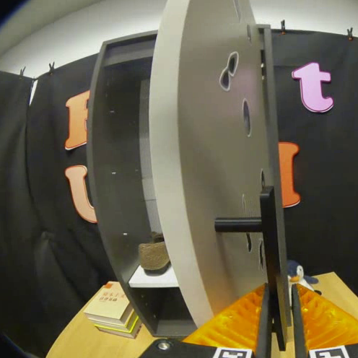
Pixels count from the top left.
[INFO] the brownish shoe at pixel (153,256) depth (m): 0.554
[INFO] the little penguin toy at pixel (298,274) or the surface at (133,117) nearer camera: little penguin toy at pixel (298,274)
[INFO] depth offset the cabinet at pixel (115,157) relative to the surface at (311,314) (m): 0.524
